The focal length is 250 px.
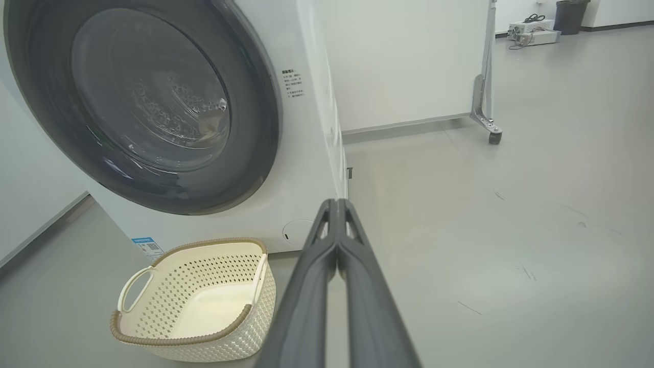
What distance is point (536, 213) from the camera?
0.651 metres

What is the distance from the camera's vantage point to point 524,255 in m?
0.560

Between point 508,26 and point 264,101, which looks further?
point 508,26

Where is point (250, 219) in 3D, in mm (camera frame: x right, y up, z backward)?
(-184, -38, -598)

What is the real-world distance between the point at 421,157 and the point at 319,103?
2.229 feet

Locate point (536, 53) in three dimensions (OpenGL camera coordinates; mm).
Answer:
(1777, 1277, -2019)

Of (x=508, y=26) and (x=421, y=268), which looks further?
(x=508, y=26)

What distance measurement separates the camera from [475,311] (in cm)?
48.7

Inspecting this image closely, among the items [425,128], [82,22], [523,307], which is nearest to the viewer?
[82,22]

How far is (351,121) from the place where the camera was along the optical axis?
1.101 meters

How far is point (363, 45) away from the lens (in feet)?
3.052

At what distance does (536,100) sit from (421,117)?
2.259 feet

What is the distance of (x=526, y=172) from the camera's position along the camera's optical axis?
79.6 centimetres

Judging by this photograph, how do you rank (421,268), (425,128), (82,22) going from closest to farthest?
(82,22)
(421,268)
(425,128)

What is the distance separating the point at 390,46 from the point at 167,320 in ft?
3.649

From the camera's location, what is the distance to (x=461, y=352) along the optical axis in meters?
0.436

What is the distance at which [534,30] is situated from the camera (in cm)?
246.1

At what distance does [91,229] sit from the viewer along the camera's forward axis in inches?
40.46

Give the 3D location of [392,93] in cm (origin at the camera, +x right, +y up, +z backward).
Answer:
(27.2, 45.5, -102.5)

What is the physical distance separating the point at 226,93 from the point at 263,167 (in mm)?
141

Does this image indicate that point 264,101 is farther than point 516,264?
No

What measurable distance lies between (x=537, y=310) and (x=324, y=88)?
61.0cm

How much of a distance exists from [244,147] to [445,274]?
511mm
